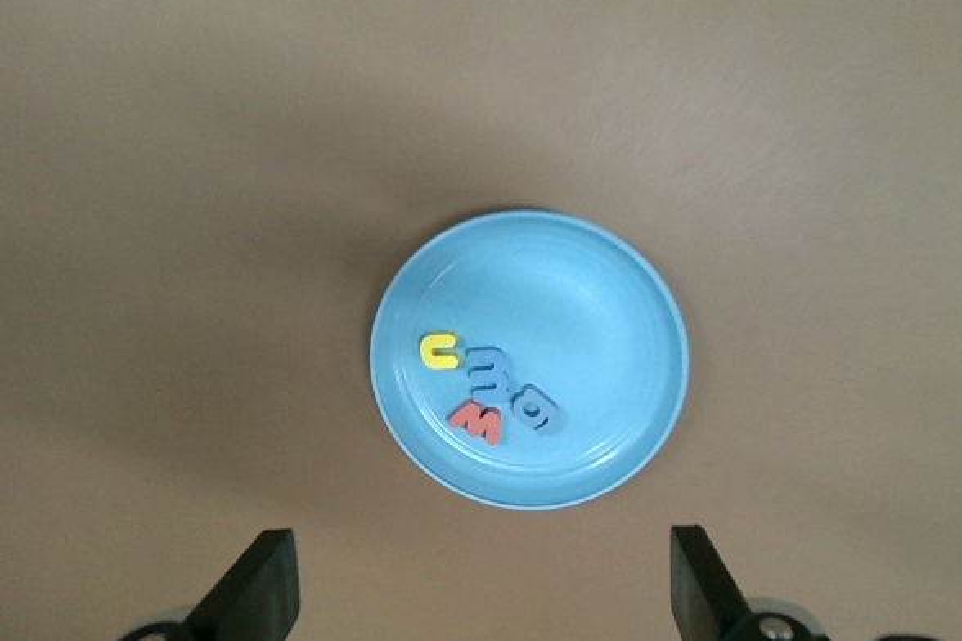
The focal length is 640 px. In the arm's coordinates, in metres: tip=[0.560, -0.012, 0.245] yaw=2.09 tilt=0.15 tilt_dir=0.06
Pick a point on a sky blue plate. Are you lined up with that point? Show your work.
Sky blue plate: at (543, 286)
Where the gripper would land: (532, 301)
Error right in the picture ≈ 0.007 m
Error up in the picture ≈ 0.010 m
Picture right, in the arm's axes = (cos(yaw), sin(yaw)) = (cos(2.09), sin(2.09)) = (-0.496, 0.868)
Picture up, in the arm's axes = (-sin(yaw), cos(yaw)) = (-0.868, -0.496)
Move = error right × picture right + error up × picture up = 0.007 × (-0.496, 0.868) + 0.010 × (-0.868, -0.496) = (-0.012, 0.001) m
Goal = tip + move = (0.560, -0.012) + (-0.012, 0.001) = (0.548, -0.011) m
Distance to move = √((-0.012)² + 0.001²) = 0.012 m
Lined up (within 0.02 m)? 0.012 < 0.02, so yes
